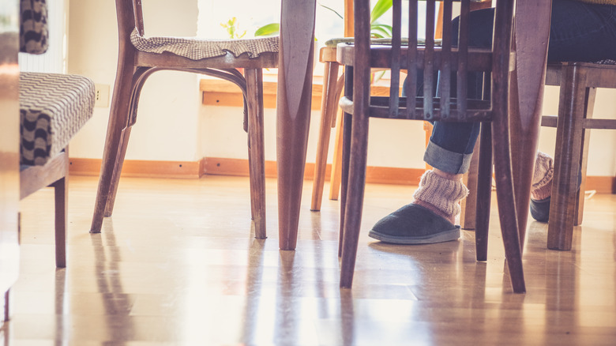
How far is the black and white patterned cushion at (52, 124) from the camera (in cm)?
276.2
